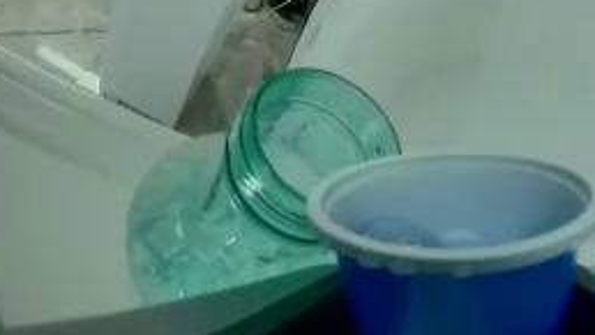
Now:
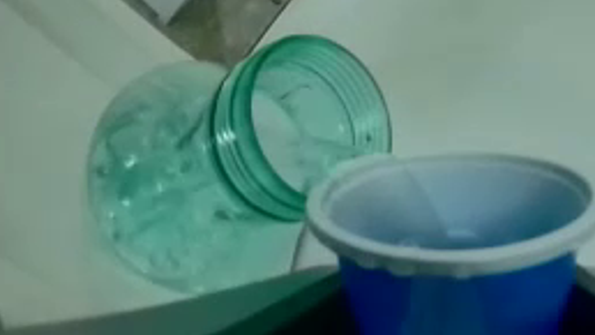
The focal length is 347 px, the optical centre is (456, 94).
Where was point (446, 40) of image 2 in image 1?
[433, 60]
